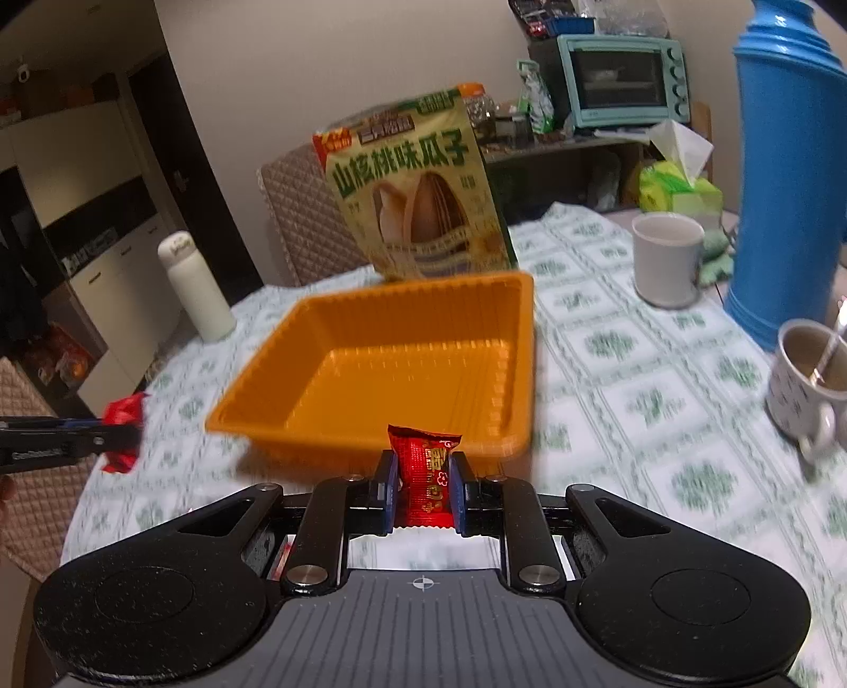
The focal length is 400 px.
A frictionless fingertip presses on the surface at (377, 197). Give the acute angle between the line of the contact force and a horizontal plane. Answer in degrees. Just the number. 3
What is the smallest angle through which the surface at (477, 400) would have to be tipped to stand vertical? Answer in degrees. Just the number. 89
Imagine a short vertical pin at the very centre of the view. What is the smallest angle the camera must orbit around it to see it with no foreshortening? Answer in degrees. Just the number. 35
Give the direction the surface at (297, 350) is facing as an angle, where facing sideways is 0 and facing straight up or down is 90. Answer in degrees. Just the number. 15
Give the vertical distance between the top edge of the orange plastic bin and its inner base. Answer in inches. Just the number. 2.6
